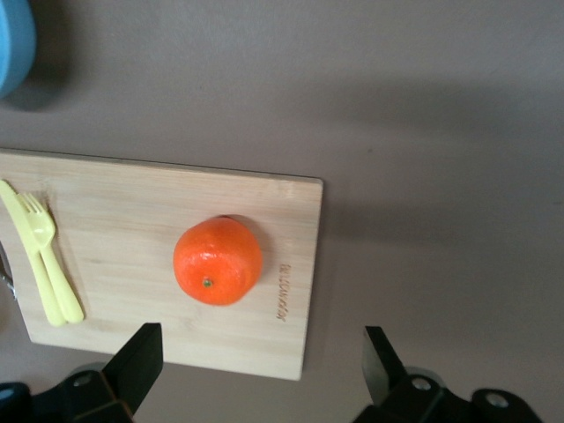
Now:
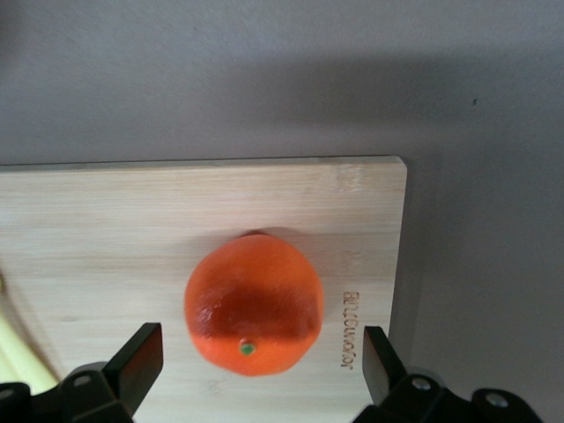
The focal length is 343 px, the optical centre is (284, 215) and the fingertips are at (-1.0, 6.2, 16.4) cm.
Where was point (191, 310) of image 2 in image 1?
[177, 260]
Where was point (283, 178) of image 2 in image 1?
[245, 184]
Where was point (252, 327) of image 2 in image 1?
[211, 271]
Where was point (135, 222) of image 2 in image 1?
[149, 201]
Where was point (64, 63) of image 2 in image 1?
[118, 97]
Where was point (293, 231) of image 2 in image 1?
[249, 218]
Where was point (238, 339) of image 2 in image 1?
[202, 277]
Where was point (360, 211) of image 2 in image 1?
[292, 211]
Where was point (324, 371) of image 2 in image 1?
[265, 320]
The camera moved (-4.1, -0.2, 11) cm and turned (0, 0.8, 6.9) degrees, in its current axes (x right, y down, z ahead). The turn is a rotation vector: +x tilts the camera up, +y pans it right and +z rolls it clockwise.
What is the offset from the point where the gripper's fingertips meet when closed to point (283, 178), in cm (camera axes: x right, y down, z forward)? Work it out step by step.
Same point in image 1: (245, 184)
Lens distortion: small
Without the rotation = (245, 184) rotated by (0, -0.8, -6.9) degrees = (237, 189)
Parallax in x = 237 − 283 = -46 px
Pixels from centre = 237 − 284 = -47 px
Depth = (focal length × move right − pixels from centre × move ahead) ÷ parallax = (343 × (-4.1) − (-47) × 11) ÷ (-46) = (-1406.3 − (-517)) ÷ (-46) = -889.3 ÷ (-46) = 19.3 cm
Right of the camera = (x − centre x) × depth ÷ focal length = (283 − 284) × 19.3 ÷ 343 = -0.1 cm
Down from the camera = (y − centre y) × depth ÷ focal length = (178 − 215) × 19.3 ÷ 343 = -2.1 cm
From the fingertips = (right, down, depth) − fingertips = (-0.1, -2.1, 19.3) − (-1.0, 6.2, 16.4) = (0.9, -8.3, 2.9) cm
Would the fingertips close on that exact spot? no
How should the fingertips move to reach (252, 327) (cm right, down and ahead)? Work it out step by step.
Same point in image 1: (211, 271)
Lens distortion: small
Without the rotation = (211, 271) rotated by (0, -0.8, -6.9) degrees = (213, 280)
Parallax in y = 280 − 327 = -47 px
Pixels from centre = 280 − 215 = 65 px
Depth = (focal length × move down − pixels from centre × move ahead) ÷ parallax = (343 × (-0.2) − 65 × 11) ÷ (-47) = (-68.6 − 715) ÷ (-47) = -783.6 ÷ (-47) = 16.7 cm
Right of the camera = (x − centre x) × depth ÷ focal length = (252 − 284) × 16.7 ÷ 343 = -1.6 cm
Down from the camera = (y − centre y) × depth ÷ focal length = (327 − 215) × 16.7 ÷ 343 = 5.5 cm
From the fingertips = (right, down, depth) − fingertips = (-1.6, 5.5, 16.7) − (-1.0, 6.2, 16.4) = (-0.6, -0.7, 0.3) cm
Would the fingertips close on that exact spot? yes
